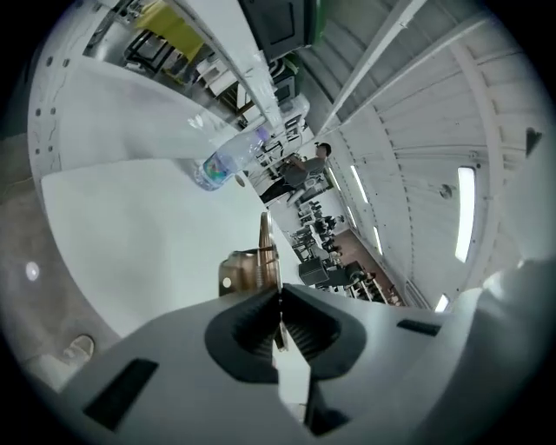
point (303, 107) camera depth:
0.67 metres
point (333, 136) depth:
3.75 metres
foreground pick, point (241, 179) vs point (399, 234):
Point (241, 179)
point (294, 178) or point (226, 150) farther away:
Point (294, 178)
